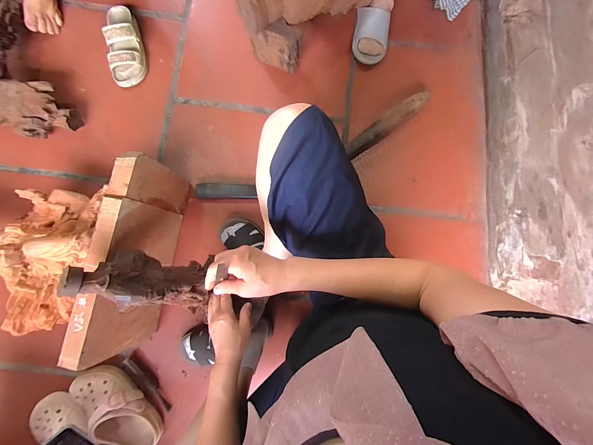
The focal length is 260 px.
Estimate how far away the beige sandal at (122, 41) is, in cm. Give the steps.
Endpoints: (114, 6), (134, 86)
Real span ≈ 22.9 cm
Span in pixels = √((134 - 114)² + (86 - 6)²) = 82 px
Distance from the camera = focal length · real span / span in pixels = 260 · 22.9 / 82 = 72.6 cm
